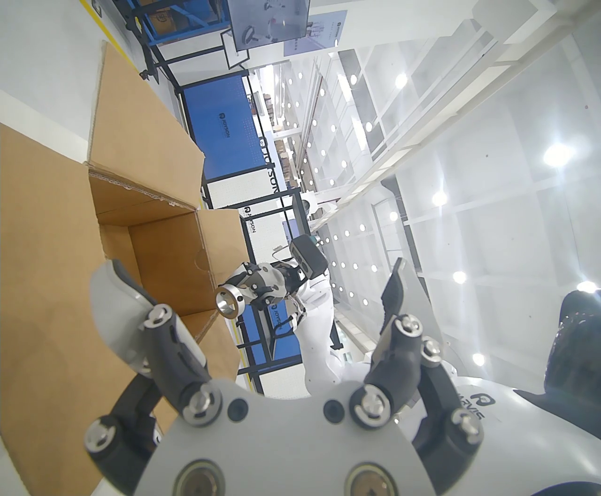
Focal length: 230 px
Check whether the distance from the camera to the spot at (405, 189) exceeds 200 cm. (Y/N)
Y
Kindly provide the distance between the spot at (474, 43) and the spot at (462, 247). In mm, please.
3223 mm
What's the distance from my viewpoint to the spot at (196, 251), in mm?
488 mm
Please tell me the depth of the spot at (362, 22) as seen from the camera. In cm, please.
273.4 cm
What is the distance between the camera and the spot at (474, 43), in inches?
115.1 in
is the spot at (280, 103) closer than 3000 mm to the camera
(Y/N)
N
